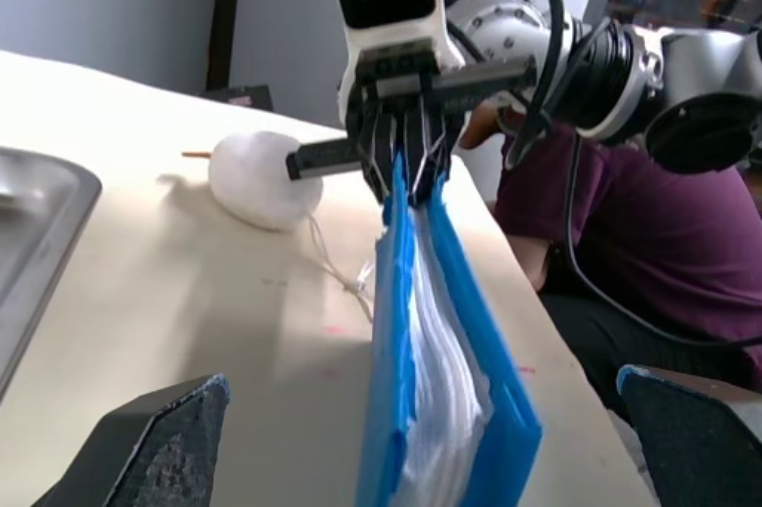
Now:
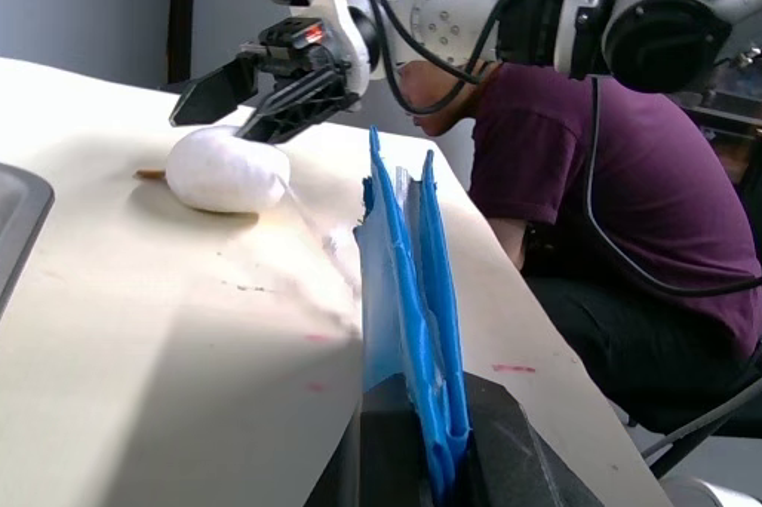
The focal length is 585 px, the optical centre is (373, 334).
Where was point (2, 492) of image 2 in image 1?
[50, 438]
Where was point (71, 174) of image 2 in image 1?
[117, 171]
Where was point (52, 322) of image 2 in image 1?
[96, 300]
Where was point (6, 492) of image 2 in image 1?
[54, 438]
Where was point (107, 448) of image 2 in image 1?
hidden
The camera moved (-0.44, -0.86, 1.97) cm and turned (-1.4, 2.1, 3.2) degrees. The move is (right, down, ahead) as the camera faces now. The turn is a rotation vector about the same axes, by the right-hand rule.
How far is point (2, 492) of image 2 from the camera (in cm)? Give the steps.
Same point in image 1: (50, 438)
Lens distortion: small
Without the rotation = (50, 438) rotated by (1.4, -2.1, -3.2) degrees = (29, 444)
Parallax in y = 444 - 492 = -48 px
Pixels from centre = 444 - 334 = 110 px
Depth = (focal length * move down - pixels from centre * move ahead) / parallax = (585 * (-0.86) - 110 * 1.97) / (-48) = (-503.1 - 216.7) / (-48) = -719.8 / (-48) = 15.0 cm
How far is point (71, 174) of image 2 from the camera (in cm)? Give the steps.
Same point in image 1: (117, 171)
Lens distortion: small
Without the rotation = (117, 171) rotated by (1.4, -2.1, -3.2) degrees = (80, 168)
Parallax in x = 80 - 71 = 9 px, too small to triangulate
Depth: about 35.1 cm
